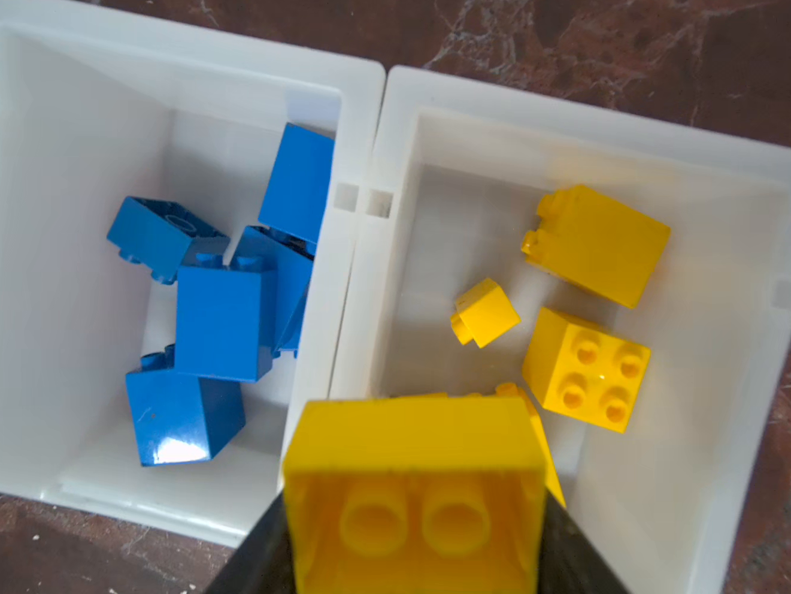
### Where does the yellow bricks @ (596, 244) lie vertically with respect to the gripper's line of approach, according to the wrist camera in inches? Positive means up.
+1

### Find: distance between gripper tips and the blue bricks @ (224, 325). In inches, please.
4

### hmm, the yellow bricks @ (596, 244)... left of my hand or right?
right

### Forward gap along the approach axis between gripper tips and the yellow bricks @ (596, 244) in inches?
3

